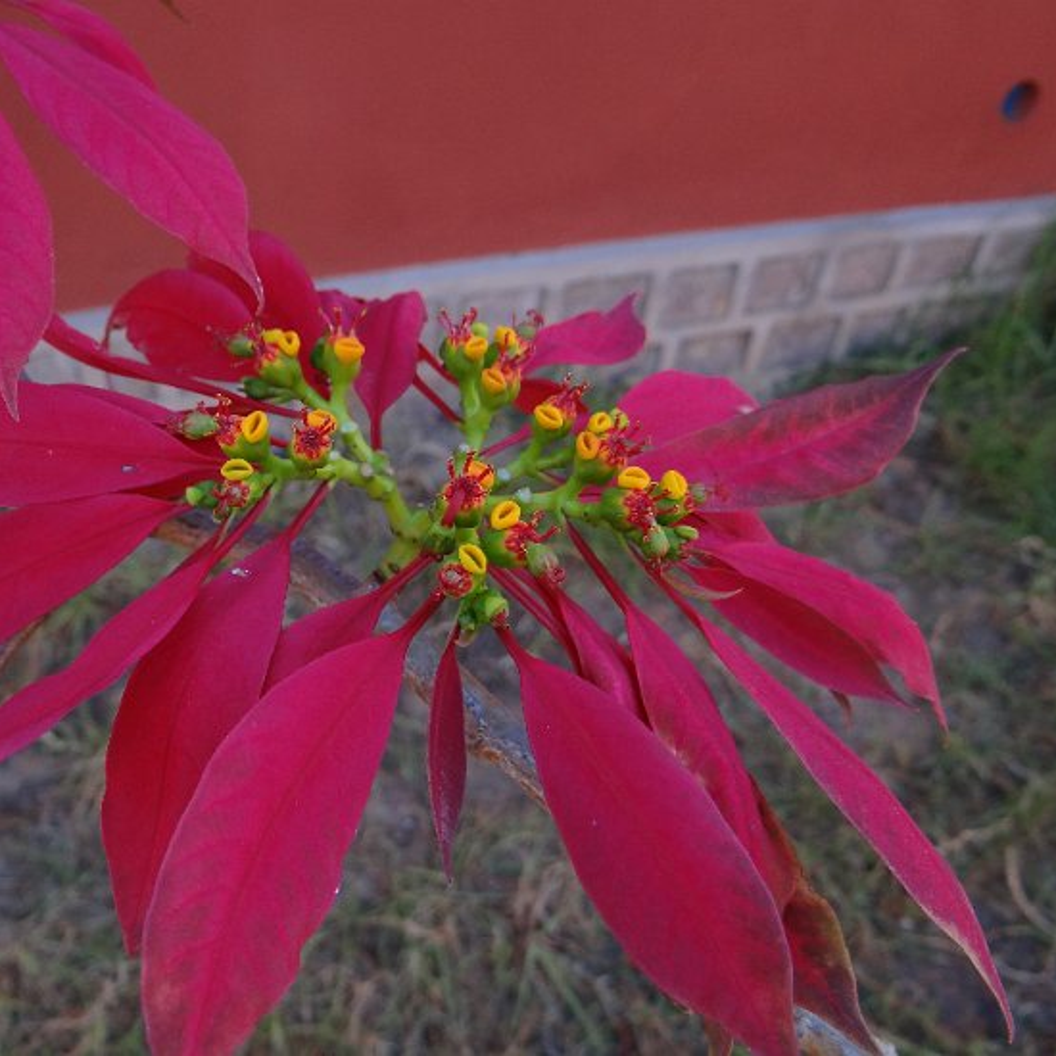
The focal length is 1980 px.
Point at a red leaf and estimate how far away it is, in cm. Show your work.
Pixel: (864, 805)
Edges: (676, 598), (1010, 1032)
Size in pixels = √((1010 − 676)² + (1032 − 598)²) = 548 px
Real size ≈ 12.9 cm
Distance = focal length × real size / size in pixels = 1980 × 12.9 / 548 = 46.6 cm
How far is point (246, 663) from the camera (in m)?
0.476
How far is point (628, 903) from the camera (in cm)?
43.7
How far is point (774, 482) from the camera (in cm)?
51.9
